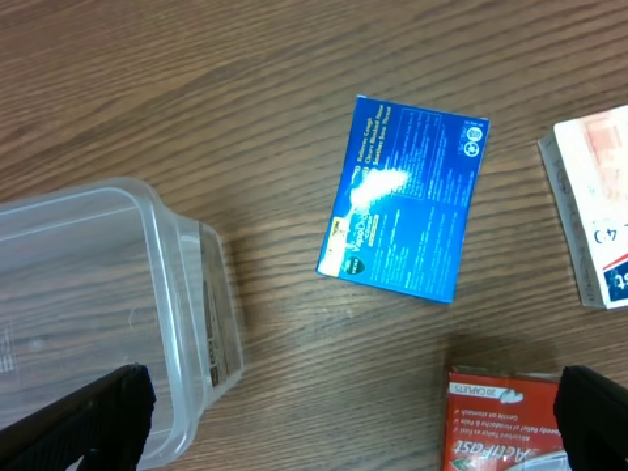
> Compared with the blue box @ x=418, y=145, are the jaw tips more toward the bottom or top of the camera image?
Bottom.
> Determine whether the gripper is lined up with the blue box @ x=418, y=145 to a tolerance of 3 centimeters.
No.
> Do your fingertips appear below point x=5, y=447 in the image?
No.
